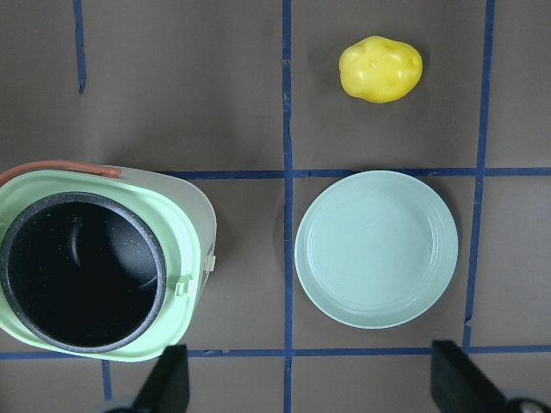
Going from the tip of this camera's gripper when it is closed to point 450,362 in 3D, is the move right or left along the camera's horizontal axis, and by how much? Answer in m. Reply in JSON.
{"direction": "right", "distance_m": 0.045}

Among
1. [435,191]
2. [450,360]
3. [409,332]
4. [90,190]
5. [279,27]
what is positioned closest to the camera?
[450,360]

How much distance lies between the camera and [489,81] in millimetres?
481

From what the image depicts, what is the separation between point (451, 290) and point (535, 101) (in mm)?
259

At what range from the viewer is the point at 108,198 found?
1.053 ft

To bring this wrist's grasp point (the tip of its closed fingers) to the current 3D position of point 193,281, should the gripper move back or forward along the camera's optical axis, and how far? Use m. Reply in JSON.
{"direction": "forward", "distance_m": 0.188}

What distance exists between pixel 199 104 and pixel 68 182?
20.2 cm

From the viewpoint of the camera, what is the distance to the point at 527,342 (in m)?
0.538

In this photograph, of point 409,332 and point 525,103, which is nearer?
point 525,103

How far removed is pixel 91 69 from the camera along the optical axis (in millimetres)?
476

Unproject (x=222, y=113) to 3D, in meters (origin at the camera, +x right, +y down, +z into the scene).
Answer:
(-0.071, -0.111, 0.486)

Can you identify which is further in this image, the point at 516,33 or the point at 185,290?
the point at 516,33

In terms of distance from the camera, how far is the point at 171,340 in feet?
1.131

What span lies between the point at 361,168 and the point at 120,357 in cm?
33.6

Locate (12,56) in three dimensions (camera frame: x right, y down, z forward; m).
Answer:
(-0.321, -0.177, 0.472)

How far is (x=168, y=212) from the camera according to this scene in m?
0.334

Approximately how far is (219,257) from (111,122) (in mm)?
215

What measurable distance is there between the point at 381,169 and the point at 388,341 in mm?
233

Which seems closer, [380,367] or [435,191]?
[435,191]

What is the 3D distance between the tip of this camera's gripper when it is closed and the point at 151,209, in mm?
212

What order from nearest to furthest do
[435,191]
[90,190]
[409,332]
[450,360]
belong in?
[450,360] < [90,190] < [435,191] < [409,332]

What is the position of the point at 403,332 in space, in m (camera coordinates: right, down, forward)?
(0.165, 0.173, 0.535)

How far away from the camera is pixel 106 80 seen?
1.569 feet

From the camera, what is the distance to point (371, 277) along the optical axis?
1.680 feet

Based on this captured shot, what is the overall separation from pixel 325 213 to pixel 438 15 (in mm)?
270

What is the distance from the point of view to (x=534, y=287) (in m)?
0.525

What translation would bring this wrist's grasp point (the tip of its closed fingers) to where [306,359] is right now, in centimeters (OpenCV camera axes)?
(2.4, 15.1, 38.1)
